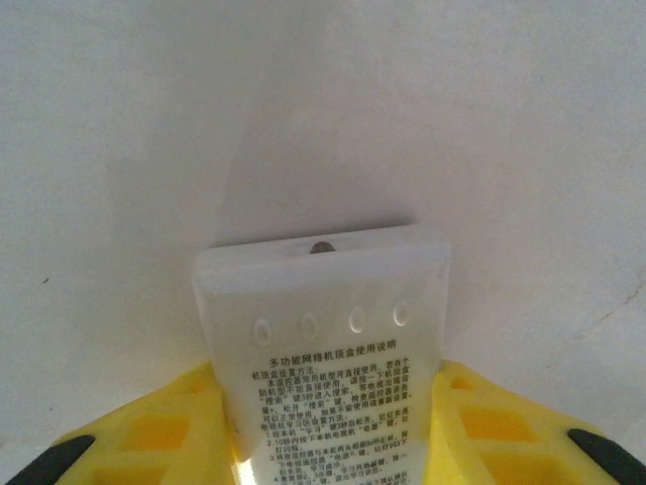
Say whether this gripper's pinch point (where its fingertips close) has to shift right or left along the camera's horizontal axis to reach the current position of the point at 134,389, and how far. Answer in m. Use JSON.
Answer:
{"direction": "left", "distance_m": 0.045}

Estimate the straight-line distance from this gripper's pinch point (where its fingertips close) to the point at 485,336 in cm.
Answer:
4.5

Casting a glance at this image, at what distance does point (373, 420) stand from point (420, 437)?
0.071 feet

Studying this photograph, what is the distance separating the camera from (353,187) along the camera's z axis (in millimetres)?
80

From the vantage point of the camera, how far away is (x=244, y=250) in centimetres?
7.6

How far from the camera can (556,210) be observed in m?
0.093

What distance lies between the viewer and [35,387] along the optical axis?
86 mm

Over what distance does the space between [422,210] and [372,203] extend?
0.038 ft

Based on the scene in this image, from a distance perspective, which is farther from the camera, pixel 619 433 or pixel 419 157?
pixel 619 433

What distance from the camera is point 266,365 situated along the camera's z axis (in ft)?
0.243

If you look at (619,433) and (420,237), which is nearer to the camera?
(420,237)

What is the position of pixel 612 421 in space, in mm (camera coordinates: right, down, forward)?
(100, 63, 137)

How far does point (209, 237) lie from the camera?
79 mm

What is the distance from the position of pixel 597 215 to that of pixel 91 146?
111 millimetres

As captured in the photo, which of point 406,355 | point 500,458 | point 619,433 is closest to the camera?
point 500,458

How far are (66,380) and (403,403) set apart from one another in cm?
7.3

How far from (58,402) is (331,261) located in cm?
7.2

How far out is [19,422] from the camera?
89mm

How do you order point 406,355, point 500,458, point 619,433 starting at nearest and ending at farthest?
point 500,458 < point 406,355 < point 619,433

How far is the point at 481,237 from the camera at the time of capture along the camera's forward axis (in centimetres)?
9.2

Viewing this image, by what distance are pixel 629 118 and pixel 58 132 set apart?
0.371 feet

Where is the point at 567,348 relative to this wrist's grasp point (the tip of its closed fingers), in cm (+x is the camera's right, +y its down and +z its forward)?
(7.0, -0.4, 2.1)

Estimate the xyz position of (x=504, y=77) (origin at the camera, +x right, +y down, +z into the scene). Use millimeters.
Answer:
(35, -32, 76)

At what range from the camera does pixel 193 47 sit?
6.4cm

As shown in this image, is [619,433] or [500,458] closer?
[500,458]

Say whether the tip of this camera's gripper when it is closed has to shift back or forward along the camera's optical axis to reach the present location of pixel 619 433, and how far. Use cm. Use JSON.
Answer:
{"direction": "forward", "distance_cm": 4.7}

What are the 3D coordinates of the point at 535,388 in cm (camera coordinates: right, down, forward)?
(6.5, 4.5, 12.0)
